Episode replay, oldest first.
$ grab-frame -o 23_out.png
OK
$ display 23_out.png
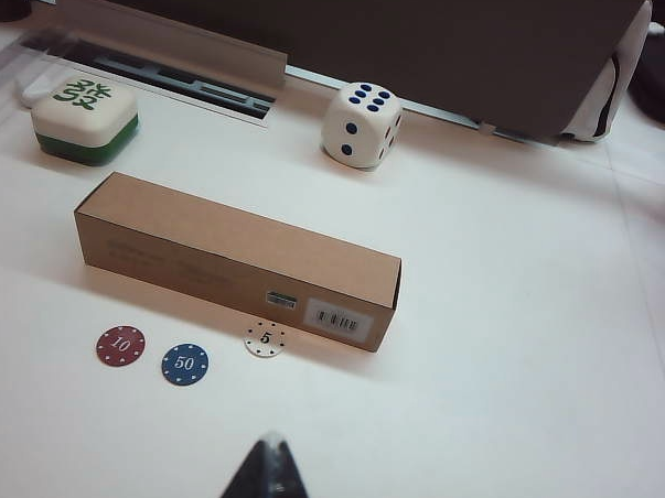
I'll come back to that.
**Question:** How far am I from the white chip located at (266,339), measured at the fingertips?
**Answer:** Around 37.0 cm

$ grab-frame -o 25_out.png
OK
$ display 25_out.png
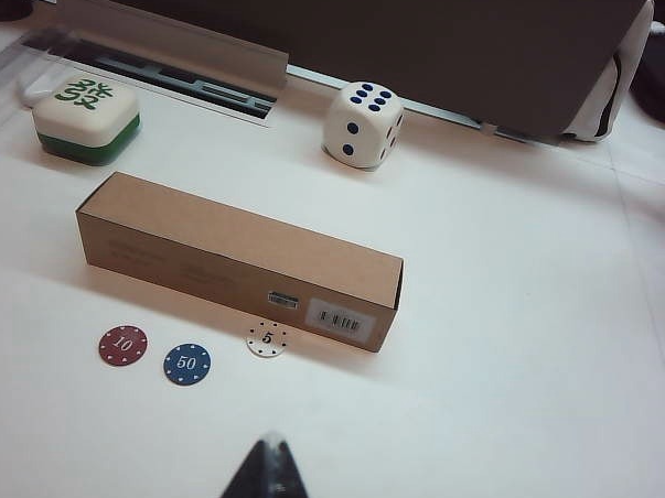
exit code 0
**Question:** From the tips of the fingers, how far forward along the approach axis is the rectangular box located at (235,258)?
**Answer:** Around 30.2 cm

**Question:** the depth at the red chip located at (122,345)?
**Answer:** Around 43.2 cm

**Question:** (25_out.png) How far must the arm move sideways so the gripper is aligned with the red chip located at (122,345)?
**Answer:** Left: 16.4 cm

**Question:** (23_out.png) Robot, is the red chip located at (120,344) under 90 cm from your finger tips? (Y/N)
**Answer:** Y

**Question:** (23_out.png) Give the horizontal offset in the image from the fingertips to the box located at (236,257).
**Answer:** Left: 6.9 cm

